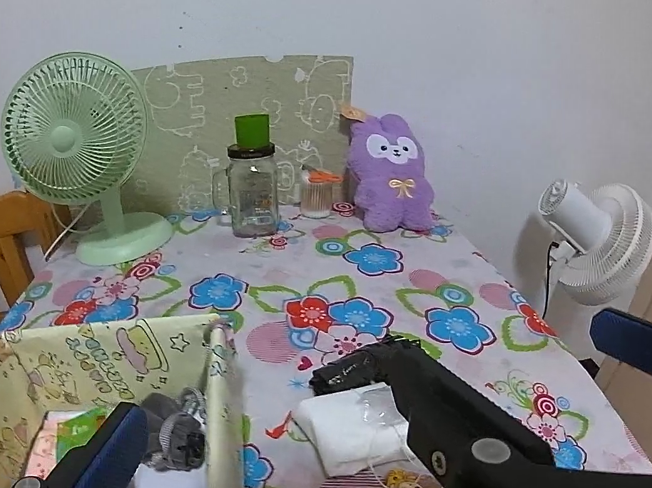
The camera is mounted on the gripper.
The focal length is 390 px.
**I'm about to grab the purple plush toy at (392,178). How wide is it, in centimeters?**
13.5

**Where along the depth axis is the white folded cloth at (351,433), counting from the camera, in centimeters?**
25.7

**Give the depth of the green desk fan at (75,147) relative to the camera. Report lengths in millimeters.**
400

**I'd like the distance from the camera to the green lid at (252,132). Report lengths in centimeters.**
52.6

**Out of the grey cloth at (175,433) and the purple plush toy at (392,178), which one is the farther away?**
purple plush toy

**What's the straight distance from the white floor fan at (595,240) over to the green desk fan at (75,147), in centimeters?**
93.6

